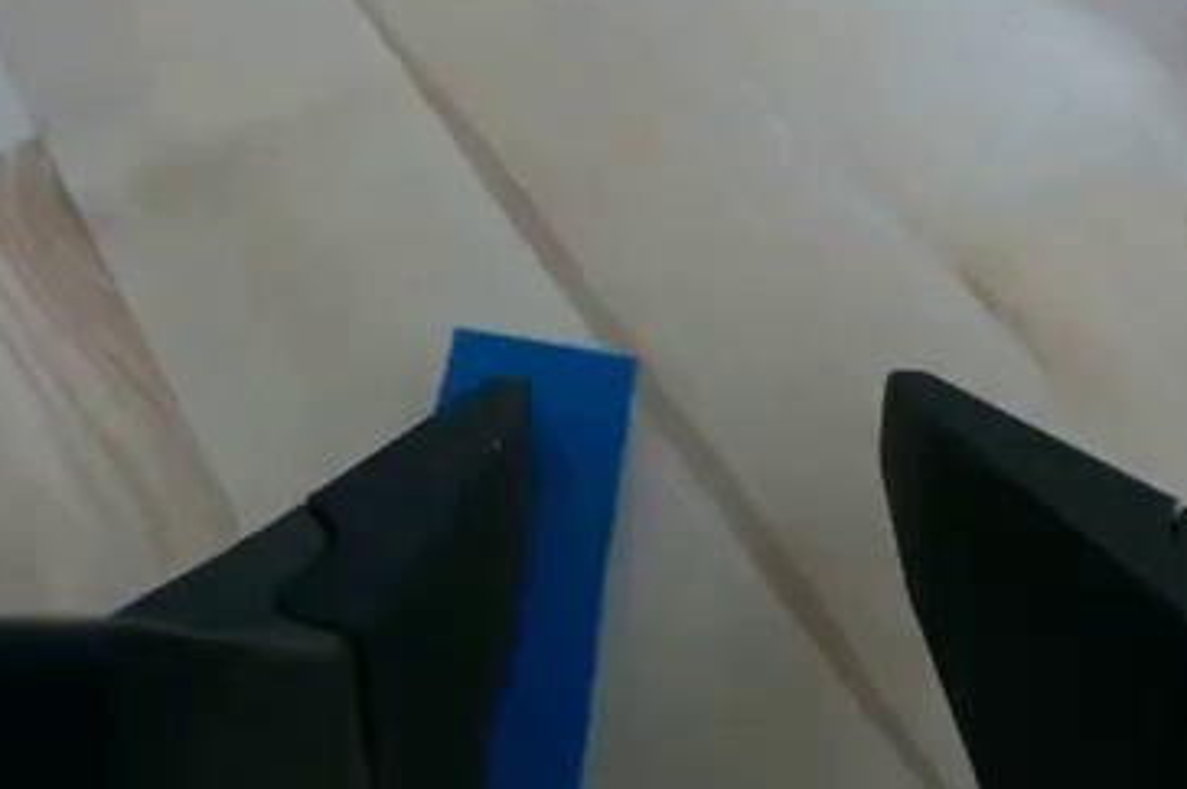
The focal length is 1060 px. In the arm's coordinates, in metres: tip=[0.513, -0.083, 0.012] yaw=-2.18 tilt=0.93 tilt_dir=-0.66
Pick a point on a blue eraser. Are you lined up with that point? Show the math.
Blue eraser: at (549, 542)
Going straight down, the gripper lands at: (701, 462)
Gap right in the picture ≈ -0.016 m
Gap up in the picture ≈ -0.011 m
Picture right, in the arm's axes = (cos(yaw), sin(yaw)) = (cos(-2.18), sin(-2.18)) = (-0.572, -0.820)
Picture up, in the arm's axes = (-sin(yaw), cos(yaw)) = (0.820, -0.572)
Move = gap right × picture right + gap up × picture up = -0.016 × (-0.572, -0.820) + (-0.011) × (0.820, -0.572) = (0.000, 0.019) m
Goal = tip + move = (0.513, -0.083) + (0.000, 0.019) = (0.513, -0.064) m
Distance to move = √(0.000² + 0.019²) = 0.019 m
Lined up (within 0.02 m)? 0.019 < 0.02, so yes
